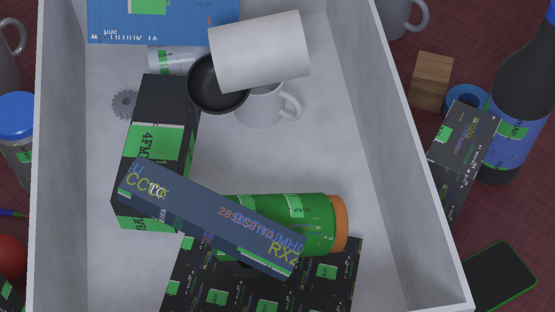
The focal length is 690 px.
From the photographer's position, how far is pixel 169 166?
2.879ft

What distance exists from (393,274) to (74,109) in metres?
0.47

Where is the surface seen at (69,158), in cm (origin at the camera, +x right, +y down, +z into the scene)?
(-25.9, 0.3, 86.4)

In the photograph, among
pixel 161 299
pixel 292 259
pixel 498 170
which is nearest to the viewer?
pixel 292 259

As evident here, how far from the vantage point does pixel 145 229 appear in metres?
0.91

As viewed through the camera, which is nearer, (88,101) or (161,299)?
(161,299)

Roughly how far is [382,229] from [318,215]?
0.509ft

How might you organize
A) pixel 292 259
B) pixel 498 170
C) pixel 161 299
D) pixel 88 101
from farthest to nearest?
pixel 88 101
pixel 498 170
pixel 161 299
pixel 292 259

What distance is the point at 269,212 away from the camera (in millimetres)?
774

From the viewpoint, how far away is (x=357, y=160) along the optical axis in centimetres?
96.9

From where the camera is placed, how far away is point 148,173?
72.1 cm

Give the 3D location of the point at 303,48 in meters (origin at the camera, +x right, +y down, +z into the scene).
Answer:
(0.030, -0.127, 0.819)

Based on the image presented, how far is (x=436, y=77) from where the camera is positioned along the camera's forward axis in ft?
3.17

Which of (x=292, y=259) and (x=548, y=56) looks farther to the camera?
(x=548, y=56)

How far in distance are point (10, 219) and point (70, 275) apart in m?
0.19

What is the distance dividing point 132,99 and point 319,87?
27.7 cm

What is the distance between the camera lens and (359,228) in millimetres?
911

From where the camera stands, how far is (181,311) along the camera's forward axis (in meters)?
0.82

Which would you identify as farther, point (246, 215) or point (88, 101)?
point (88, 101)

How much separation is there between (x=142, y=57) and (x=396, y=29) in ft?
1.30

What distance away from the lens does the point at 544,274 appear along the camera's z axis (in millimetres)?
877

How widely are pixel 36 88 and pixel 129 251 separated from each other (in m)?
0.25

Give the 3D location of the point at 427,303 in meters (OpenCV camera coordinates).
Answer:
(0.164, 0.162, 0.759)
